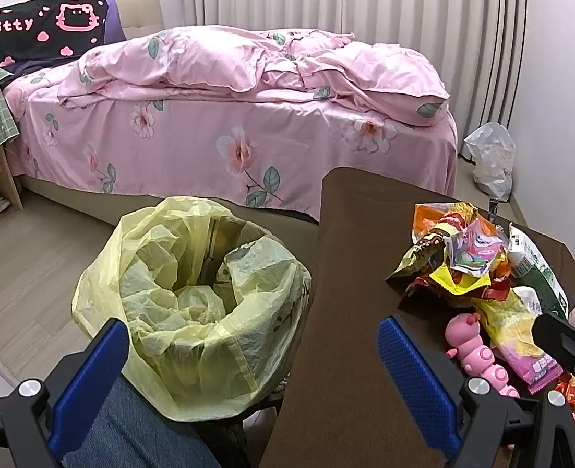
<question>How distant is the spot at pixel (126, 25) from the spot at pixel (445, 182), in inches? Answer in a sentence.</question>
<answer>The spot at pixel (445, 182) and the spot at pixel (126, 25) sit about 87.7 inches from each other.</answer>
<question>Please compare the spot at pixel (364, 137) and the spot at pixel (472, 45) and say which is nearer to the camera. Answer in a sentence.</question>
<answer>Comparing the spot at pixel (364, 137) and the spot at pixel (472, 45), the smaller distance from the camera belongs to the spot at pixel (364, 137).</answer>
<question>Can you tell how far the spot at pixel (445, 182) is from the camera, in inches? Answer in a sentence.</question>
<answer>From the viewpoint of this photo, the spot at pixel (445, 182) is 24.7 inches away.</answer>
